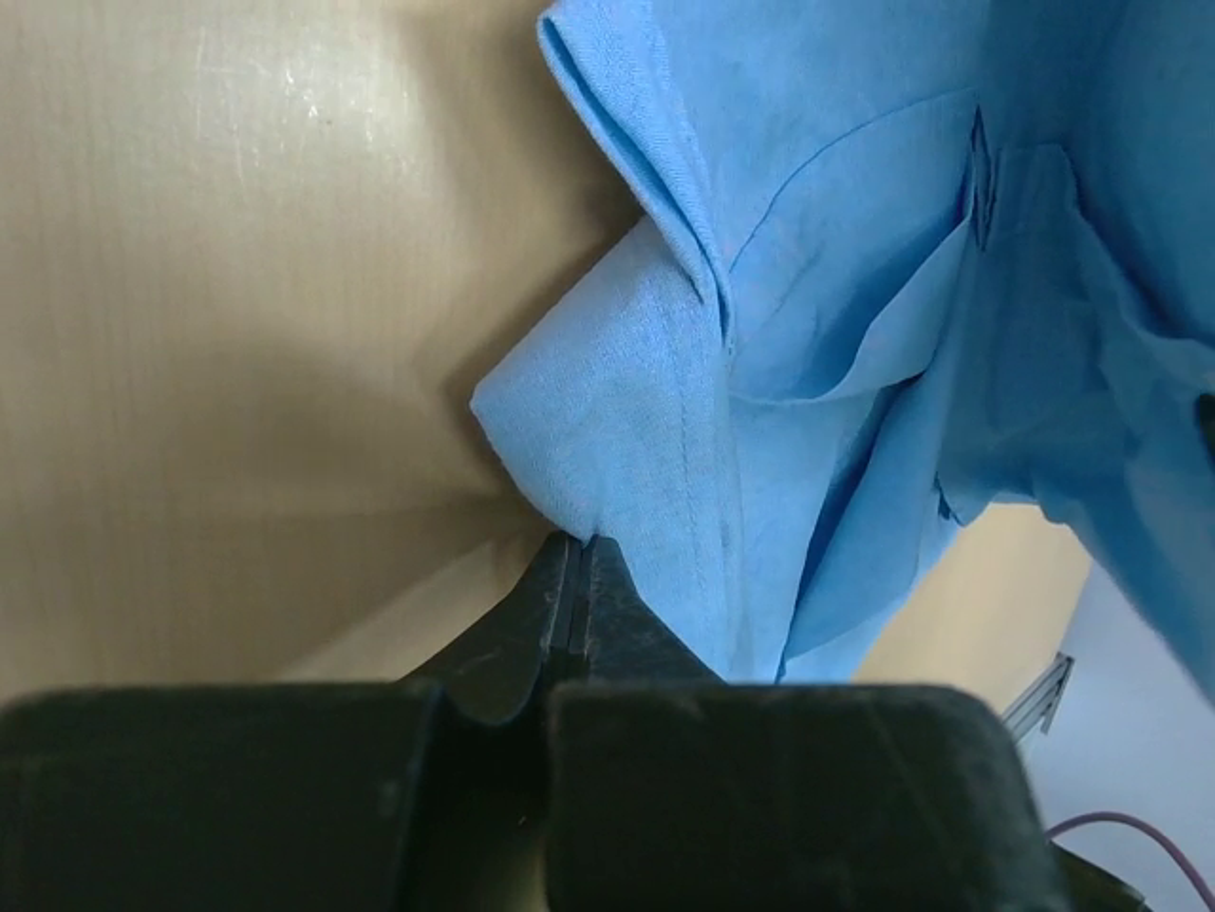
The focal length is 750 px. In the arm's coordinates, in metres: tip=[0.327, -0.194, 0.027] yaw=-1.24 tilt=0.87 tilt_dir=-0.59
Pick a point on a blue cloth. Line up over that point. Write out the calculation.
Blue cloth: pixel (904, 299)
Spot straight below the gripper: (538, 522)
Offset right in the picture ≈ 0.114 m
Offset up in the picture ≈ 0.035 m
Picture right, in the arm's axes = (cos(yaw), sin(yaw)) = (cos(-1.24), sin(-1.24)) = (0.325, -0.946)
Picture up, in the arm's axes = (-sin(yaw), cos(yaw)) = (0.946, 0.325)
Move = offset right × picture right + offset up × picture up = 0.114 × (0.325, -0.946) + 0.035 × (0.946, 0.325) = (0.070, -0.096) m
Target = tip + move = (0.327, -0.194) + (0.070, -0.096) = (0.397, -0.290) m
Length of the move = √(0.070² + (-0.096)²) = 0.119 m
Lined up already (within 0.02 m)? 0.119 ≥ 0.02, so no
